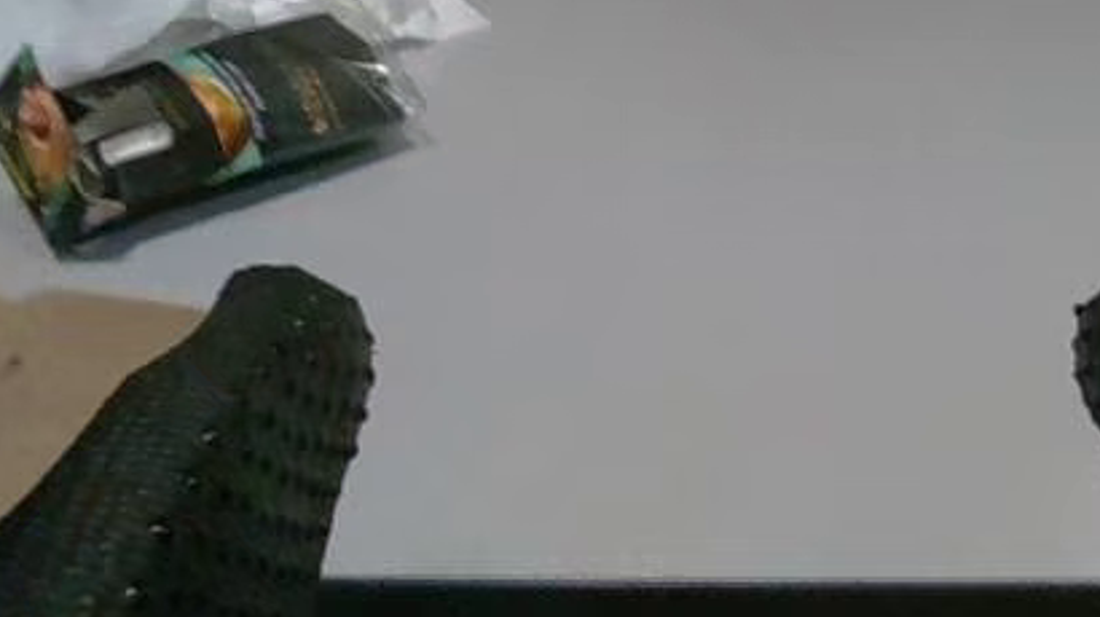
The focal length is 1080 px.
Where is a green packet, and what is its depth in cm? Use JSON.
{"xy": [130, 143], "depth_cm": 25.8}
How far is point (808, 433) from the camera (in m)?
0.199
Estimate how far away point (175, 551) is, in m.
0.063
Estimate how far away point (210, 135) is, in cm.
26.9
